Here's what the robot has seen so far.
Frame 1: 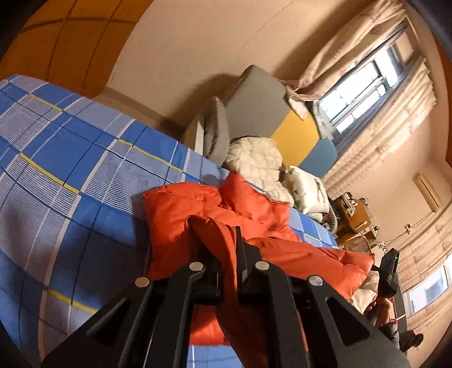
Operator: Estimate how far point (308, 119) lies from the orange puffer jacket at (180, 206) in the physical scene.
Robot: roughly 123.9 cm
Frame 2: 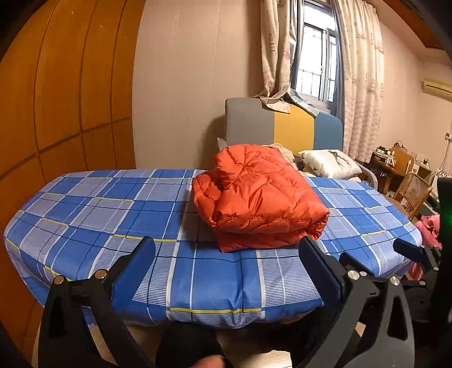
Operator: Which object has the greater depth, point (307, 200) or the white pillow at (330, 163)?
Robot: the white pillow at (330, 163)
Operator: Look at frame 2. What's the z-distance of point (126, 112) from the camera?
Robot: roughly 132.9 cm
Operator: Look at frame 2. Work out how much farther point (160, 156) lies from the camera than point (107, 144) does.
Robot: roughly 57.5 cm
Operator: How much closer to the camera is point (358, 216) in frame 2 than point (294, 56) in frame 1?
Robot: 47.1 cm
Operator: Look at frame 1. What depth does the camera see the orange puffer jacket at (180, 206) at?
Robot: roughly 23.7 cm
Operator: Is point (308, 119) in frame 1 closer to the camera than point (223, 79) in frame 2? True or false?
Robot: true
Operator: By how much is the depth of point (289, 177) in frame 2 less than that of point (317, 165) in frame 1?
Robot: 98.5 cm
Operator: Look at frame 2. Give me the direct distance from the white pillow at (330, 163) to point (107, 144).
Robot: roughly 167.8 cm
